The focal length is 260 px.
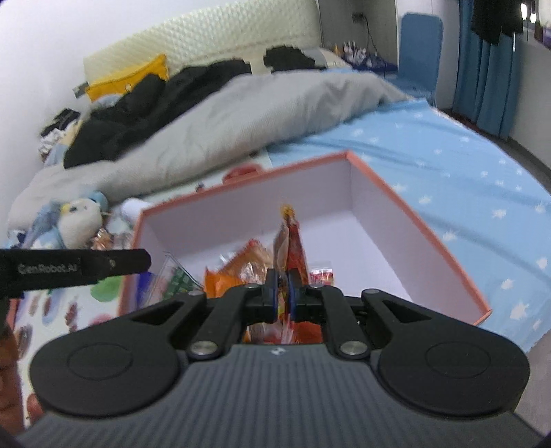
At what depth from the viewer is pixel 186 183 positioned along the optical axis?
1.927 feet

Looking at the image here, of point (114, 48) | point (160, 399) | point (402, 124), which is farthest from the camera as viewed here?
point (114, 48)

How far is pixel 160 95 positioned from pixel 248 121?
1.431ft

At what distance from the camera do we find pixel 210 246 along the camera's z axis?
1.376 feet

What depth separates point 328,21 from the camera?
61.12 inches

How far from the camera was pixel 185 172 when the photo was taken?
567 millimetres

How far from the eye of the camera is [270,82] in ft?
2.550

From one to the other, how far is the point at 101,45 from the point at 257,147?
1.855 m

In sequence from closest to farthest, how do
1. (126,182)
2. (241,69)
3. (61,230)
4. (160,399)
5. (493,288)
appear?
(160,399), (493,288), (61,230), (126,182), (241,69)

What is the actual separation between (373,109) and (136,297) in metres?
0.795

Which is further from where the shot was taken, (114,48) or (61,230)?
(114,48)

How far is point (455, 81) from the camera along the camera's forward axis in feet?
5.414

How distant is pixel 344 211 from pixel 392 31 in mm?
1723

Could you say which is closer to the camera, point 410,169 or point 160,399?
point 160,399

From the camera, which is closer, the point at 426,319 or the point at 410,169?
the point at 426,319

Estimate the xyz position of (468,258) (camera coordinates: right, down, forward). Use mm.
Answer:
(298, 71, 317)

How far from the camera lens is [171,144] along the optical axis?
60.9 centimetres

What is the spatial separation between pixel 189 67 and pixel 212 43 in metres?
0.769

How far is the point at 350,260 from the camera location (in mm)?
368

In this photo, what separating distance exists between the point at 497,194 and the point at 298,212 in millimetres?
438

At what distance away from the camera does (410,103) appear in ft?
2.391

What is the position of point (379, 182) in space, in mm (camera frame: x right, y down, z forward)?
(130, -40, 314)

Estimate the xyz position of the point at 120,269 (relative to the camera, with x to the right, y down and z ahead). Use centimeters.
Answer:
(-9.2, 3.3, 12.5)
